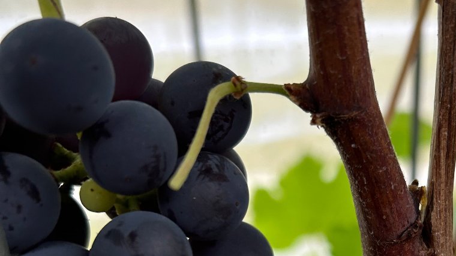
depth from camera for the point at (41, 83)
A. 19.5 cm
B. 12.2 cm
A

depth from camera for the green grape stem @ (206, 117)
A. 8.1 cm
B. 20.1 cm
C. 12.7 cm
B

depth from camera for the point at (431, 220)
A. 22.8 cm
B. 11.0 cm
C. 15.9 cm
A

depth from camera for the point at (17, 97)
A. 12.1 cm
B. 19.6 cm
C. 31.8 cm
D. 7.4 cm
B

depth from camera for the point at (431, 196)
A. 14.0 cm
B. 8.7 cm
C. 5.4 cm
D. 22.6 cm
D

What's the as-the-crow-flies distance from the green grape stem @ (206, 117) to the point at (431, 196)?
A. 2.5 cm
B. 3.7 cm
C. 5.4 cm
C

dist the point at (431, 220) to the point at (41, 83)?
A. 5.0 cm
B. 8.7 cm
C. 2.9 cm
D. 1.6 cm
B

